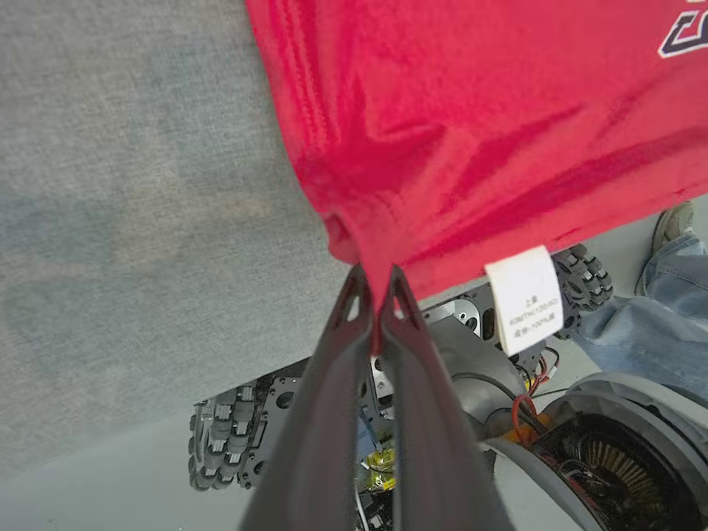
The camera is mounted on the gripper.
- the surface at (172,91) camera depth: 0.12 metres
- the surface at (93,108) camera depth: 0.11 metres
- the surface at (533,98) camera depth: 0.17 metres
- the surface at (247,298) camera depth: 0.16 metres
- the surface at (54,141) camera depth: 0.11 metres
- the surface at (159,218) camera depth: 0.13 metres
